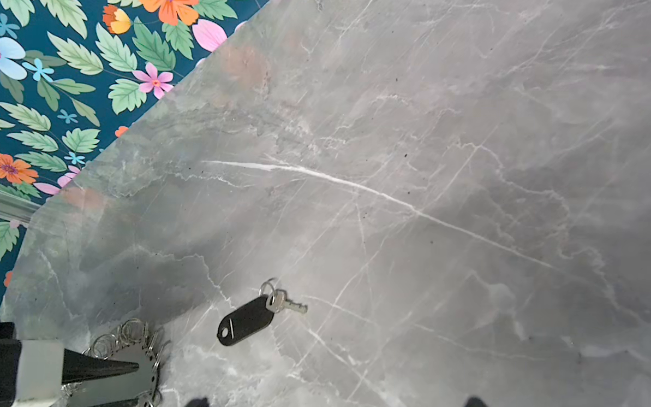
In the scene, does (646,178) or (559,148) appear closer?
(646,178)

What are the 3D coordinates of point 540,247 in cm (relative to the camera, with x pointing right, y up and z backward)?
(10.2, -2.0, -17.2)

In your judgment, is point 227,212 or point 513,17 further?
point 227,212

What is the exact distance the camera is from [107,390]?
286mm

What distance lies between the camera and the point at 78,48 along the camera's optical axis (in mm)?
525

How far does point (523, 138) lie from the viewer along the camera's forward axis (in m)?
0.20

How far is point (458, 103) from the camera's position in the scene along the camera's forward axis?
0.23 meters

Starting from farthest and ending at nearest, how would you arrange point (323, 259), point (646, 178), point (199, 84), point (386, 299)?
1. point (199, 84)
2. point (323, 259)
3. point (386, 299)
4. point (646, 178)

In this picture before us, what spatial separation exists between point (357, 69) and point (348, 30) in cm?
4.9

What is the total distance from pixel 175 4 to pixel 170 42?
56 mm

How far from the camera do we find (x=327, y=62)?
330 mm

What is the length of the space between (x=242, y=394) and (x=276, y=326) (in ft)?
0.16

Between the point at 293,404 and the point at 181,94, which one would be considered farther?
the point at 181,94

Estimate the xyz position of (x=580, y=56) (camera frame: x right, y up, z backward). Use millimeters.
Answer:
(135, 73, -193)

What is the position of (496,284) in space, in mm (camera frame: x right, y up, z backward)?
(84, -37, -178)

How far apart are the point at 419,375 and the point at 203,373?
6.88 inches

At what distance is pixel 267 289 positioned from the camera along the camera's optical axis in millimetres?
272

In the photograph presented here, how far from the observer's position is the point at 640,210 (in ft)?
0.51

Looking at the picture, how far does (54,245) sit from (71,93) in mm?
231

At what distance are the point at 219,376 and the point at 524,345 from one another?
206 millimetres

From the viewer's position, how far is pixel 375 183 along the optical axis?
246 mm

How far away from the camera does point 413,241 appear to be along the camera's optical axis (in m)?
0.21

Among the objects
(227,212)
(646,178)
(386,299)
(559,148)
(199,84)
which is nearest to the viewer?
(646,178)
